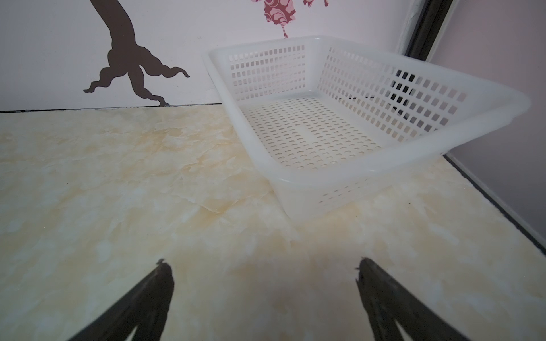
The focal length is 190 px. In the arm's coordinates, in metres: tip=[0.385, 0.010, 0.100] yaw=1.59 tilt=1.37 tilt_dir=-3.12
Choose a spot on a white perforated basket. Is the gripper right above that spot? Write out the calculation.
White perforated basket: pixel (345, 115)
Where the gripper would land: (272, 329)
Offset right in the image: about 0.146 m
Offset up in the image: about 0.299 m
Image right, in the arm's axes = (cos(yaw), sin(yaw)) = (cos(1.59), sin(1.59)) = (-0.019, 1.000)
Image up, in the arm's axes = (-sin(yaw), cos(yaw)) = (-1.000, -0.019)
Move = offset right * image right + offset up * image up = 0.146 * (-0.019, 1.000) + 0.299 * (-1.000, -0.019) = (-0.302, 0.140) m
Goal = tip + move = (0.385, 0.010) + (-0.302, 0.140) = (0.083, 0.150) m
Length of the move = sqrt((-0.302)^2 + 0.140^2) = 0.333 m
Lined up (within 0.02 m)? 0.333 >= 0.02, so no
